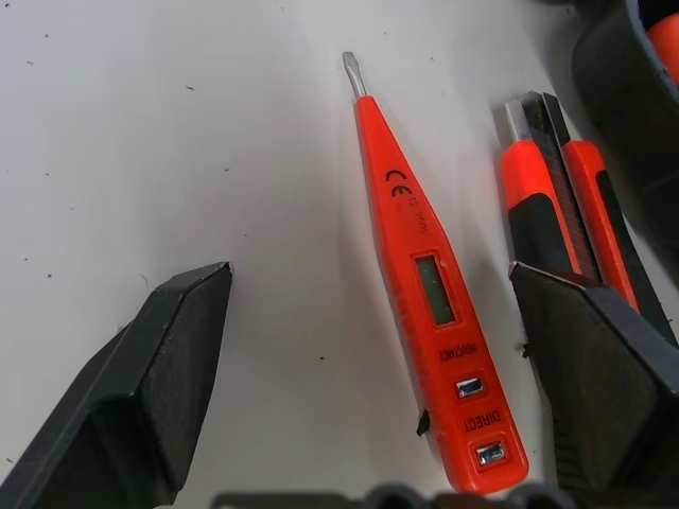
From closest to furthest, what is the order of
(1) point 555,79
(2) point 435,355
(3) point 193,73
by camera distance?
(2) point 435,355 < (3) point 193,73 < (1) point 555,79

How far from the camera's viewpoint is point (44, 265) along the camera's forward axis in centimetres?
9.6

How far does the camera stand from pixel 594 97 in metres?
0.121

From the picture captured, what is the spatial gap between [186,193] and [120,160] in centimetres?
1.9

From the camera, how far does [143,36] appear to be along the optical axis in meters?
0.116

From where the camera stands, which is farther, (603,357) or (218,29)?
(218,29)

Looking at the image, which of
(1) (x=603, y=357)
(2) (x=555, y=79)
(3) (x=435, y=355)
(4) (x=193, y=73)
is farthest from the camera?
(2) (x=555, y=79)

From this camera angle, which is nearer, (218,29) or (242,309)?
(242,309)

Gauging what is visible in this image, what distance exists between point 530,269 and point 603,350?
0.027m

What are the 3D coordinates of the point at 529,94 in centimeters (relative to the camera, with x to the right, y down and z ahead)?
(5.9, -5.1, 13.0)

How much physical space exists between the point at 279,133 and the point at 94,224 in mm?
52

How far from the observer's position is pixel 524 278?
0.093m

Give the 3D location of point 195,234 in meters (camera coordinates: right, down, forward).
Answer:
(-0.035, -0.006, 0.103)

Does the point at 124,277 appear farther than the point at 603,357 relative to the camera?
Yes

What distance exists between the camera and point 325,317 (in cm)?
10.2

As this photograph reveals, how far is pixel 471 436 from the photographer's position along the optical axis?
88 mm

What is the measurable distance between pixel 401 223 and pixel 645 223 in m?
0.077

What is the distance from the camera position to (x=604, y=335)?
0.067m

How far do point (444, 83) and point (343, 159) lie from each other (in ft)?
0.143

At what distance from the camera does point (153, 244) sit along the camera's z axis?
3.97 inches

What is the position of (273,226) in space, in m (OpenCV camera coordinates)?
(-0.017, -0.008, 0.107)

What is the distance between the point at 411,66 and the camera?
12.8 centimetres

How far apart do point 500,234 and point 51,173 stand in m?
0.117
